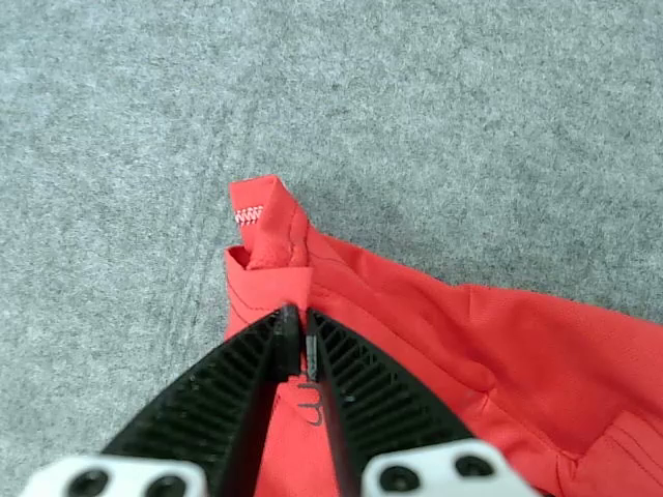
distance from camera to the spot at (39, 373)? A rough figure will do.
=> about 233 mm
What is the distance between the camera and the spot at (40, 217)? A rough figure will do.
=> about 240 mm
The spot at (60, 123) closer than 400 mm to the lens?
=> yes
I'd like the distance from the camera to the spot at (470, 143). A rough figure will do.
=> about 245 mm
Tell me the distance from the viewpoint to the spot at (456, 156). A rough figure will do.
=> about 244 mm
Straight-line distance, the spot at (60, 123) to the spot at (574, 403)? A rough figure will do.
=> about 277 mm
